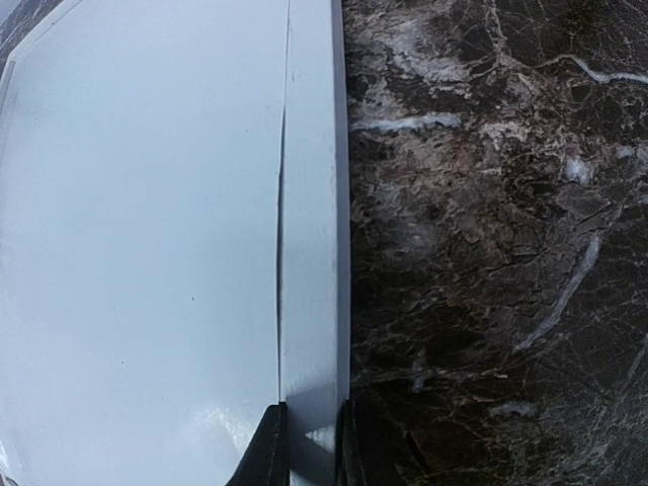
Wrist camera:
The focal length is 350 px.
Input: The spot at pixel (x=492, y=185) from the spot at pixel (x=95, y=185), distance?
[A] 36.1 cm [B] 16.5 cm [C] 79.3 cm
Output: [B] 16.5 cm
Input: the depth at the spot at pixel (x=494, y=113)?
[A] 9.0 cm [B] 4.3 cm [C] 6.3 cm [D] 3.0 cm
Output: [A] 9.0 cm
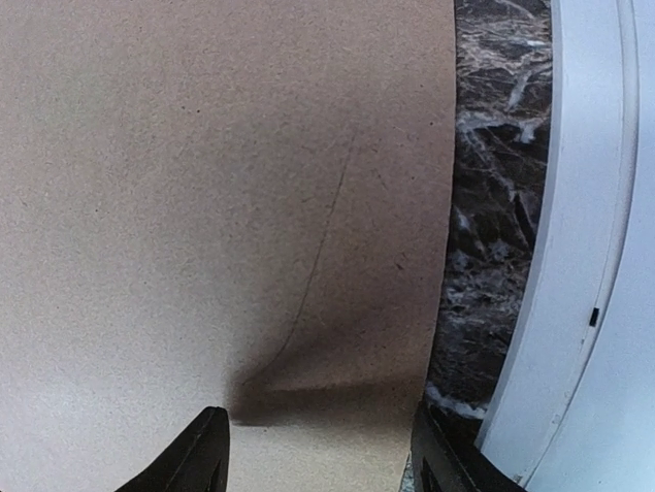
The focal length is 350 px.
Input: The spot at pixel (x=176, y=461) from the spot at pixel (x=521, y=84), distance?
[A] 12.3 cm [B] 20.5 cm
Output: [A] 12.3 cm
Input: the depth at the spot at pixel (x=176, y=461)?
[A] 6.3 cm [B] 9.9 cm [C] 15.6 cm
Output: [A] 6.3 cm
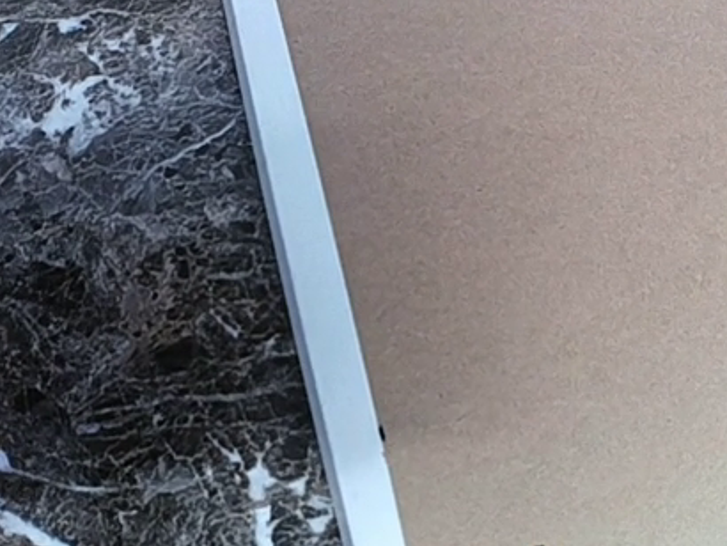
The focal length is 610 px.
Input: The spot at pixel (x=238, y=536) from the spot at pixel (x=607, y=415), distance?
[A] 3.3 cm [B] 12.4 cm [C] 5.2 cm [D] 8.0 cm
Output: [B] 12.4 cm
Input: the depth at the spot at pixel (x=176, y=202)?
[A] 18.0 cm [B] 45.8 cm [C] 28.7 cm [D] 73.1 cm
Output: [A] 18.0 cm
